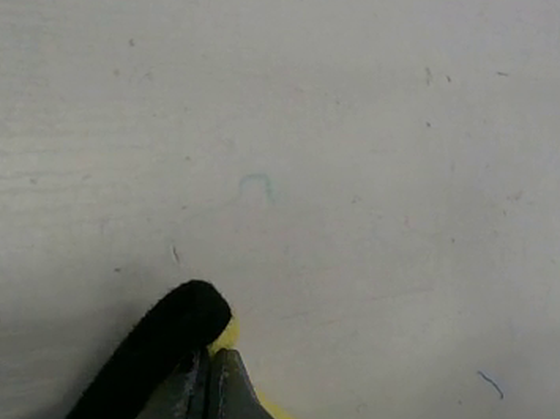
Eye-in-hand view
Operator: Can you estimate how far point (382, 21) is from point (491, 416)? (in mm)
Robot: 172 millimetres
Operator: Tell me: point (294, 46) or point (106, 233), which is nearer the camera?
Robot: point (106, 233)
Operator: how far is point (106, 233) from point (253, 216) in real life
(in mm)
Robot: 49 millimetres
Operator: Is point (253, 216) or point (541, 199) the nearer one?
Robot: point (253, 216)
